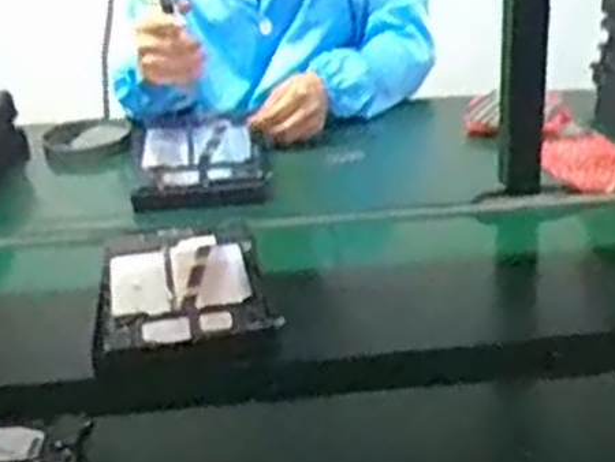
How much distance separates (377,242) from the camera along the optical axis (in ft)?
3.741

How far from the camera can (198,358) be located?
2.879 feet

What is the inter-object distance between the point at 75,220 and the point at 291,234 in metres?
0.253

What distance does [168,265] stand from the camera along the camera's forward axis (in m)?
1.038

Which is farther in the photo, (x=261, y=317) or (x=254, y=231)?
(x=254, y=231)

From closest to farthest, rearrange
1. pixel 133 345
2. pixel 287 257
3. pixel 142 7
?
pixel 133 345
pixel 287 257
pixel 142 7

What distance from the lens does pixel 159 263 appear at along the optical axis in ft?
3.405

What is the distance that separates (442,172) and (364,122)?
0.407ft

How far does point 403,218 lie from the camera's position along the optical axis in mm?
1146

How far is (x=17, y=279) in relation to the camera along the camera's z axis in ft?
3.678

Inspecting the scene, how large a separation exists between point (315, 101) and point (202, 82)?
0.667 ft

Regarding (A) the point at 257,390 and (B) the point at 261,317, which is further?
(B) the point at 261,317

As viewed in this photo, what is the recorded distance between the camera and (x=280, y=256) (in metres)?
1.120

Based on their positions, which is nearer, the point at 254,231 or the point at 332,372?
the point at 332,372

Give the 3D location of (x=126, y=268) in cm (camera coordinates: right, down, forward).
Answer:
(-18.1, 4.0, 102.4)

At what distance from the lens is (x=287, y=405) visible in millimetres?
818

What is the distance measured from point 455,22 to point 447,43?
0.041 m

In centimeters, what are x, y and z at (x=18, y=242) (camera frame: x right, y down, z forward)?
(-32.6, 1.6, 116.5)

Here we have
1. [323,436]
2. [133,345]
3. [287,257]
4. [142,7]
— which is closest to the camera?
[323,436]

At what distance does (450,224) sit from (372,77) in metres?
0.304

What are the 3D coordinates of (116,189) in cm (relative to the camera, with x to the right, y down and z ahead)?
(-22.3, -4.6, 120.9)

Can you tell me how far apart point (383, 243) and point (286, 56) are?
45.6 centimetres

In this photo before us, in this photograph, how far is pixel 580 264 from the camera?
109.6 cm
